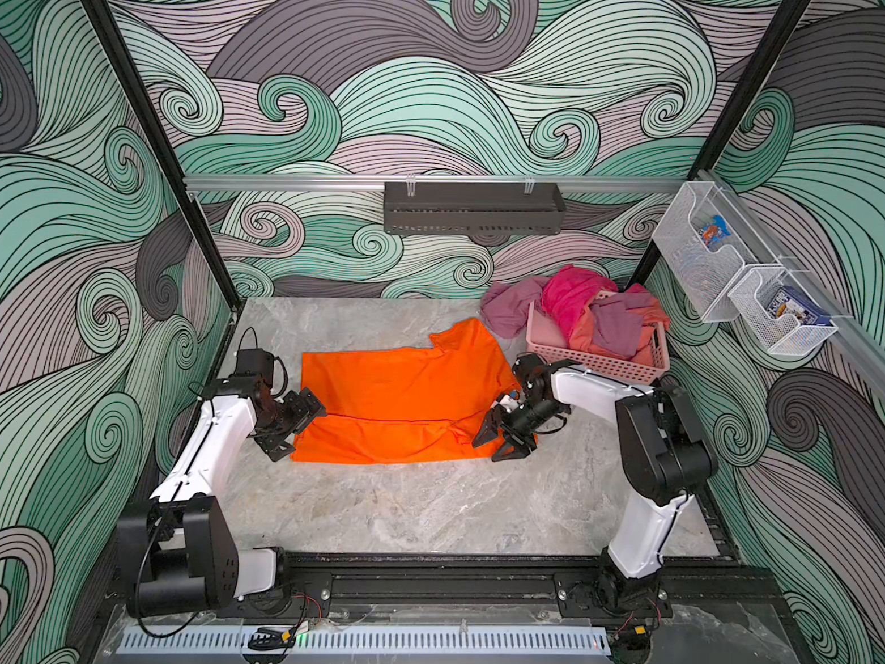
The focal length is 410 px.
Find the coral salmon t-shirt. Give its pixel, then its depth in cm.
(652, 317), 108.6 cm
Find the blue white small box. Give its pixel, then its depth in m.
(787, 300), 0.680 m
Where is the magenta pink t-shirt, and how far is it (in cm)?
(569, 292), 108.9 cm
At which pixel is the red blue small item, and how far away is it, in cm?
(718, 228), 84.1 cm
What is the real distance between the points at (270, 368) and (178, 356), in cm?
40.7
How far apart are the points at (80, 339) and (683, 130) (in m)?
1.25
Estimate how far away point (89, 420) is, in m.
0.71
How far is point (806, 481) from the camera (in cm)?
71.2
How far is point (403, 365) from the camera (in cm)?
109.1
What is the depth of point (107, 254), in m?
0.76
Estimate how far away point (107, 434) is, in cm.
75.8
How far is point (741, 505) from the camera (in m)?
0.84
